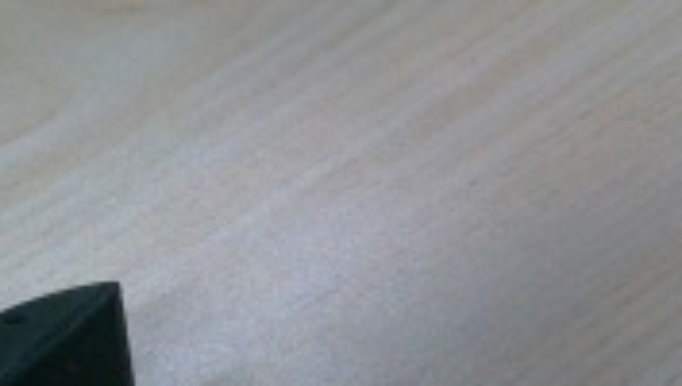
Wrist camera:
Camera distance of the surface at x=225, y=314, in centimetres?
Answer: Roughly 9.9 centimetres
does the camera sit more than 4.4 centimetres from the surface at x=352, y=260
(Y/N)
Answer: Y
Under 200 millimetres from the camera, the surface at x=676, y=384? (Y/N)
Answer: Y
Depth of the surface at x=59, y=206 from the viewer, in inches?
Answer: Roughly 4.3 inches
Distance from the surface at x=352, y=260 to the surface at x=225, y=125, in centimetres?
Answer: Roughly 2.7 centimetres
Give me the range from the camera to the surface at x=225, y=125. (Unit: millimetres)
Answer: Roughly 114 millimetres
